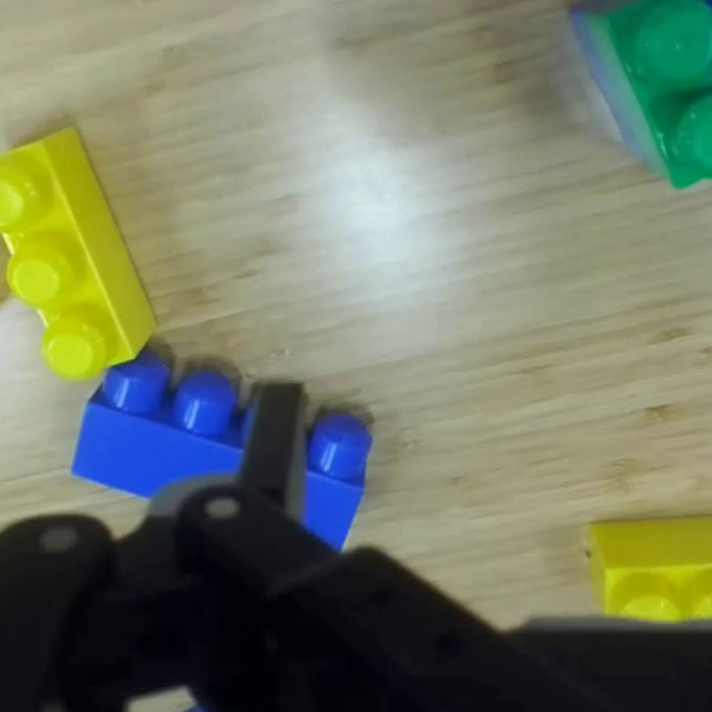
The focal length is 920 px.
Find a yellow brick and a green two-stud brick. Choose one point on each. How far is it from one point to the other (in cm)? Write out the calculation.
Yellow brick: at (39, 204), depth ~ 35.1 cm
Green two-stud brick: at (653, 37), depth ~ 27.6 cm
Difference in the image plane ~ 21.6 cm
Depth difference = 35.1 - 27.6 = 7.5 cm
Distance = sqrt(difference in the image plane**2 + depth difference**2) = sqrt(21.6**2 + 7.5**2) = 22.9 cm
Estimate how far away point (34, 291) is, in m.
0.356
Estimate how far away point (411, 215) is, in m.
0.396
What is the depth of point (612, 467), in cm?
43.7
